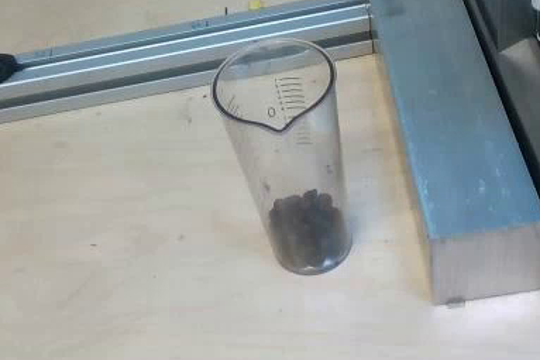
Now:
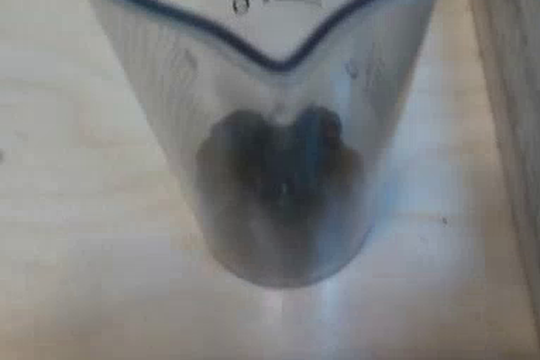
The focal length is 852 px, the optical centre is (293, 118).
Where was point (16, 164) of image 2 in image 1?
[189, 240]
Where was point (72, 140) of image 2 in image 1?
[214, 227]
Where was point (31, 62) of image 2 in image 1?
[192, 198]
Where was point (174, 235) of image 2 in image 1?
[262, 260]
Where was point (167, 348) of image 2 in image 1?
[263, 304]
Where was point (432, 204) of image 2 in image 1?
[380, 235]
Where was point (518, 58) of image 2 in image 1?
[405, 162]
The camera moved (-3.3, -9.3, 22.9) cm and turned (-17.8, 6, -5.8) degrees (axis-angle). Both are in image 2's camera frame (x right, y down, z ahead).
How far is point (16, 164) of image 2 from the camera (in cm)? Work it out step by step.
In image 1: (189, 240)
Lens distortion: small
With the camera's turn undone = (189, 240) rotated by (17.8, -6, 5.8) degrees = (97, -43)
Shift in y = -43 − 164 = -207 px
Pixels from centre = -43 − 118 = -161 px
Depth = (focal length × move down − pixels from centre × move ahead) / shift = (852 × (-9.3) − (-161) × 22.9) / (-207) = (-7923.6 − (-3686.9)) / (-207) = -4236.7 / (-207) = 20.5 cm
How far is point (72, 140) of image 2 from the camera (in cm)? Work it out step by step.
In image 1: (214, 227)
Lens distortion: small
With the camera's turn undone = (214, 227) rotated by (17.8, -6, 5.8) degrees = (124, -54)
Shift in y = -54 − 140 = -194 px
Pixels from centre = -54 − 118 = -172 px
Depth = (focal length × move down − pixels from centre × move ahead) / shift = (852 × (-9.3) − (-172) × 22.9) / (-194) = (-7923.6 − (-3938.8)) / (-194) = -3984.8 / (-194) = 20.5 cm
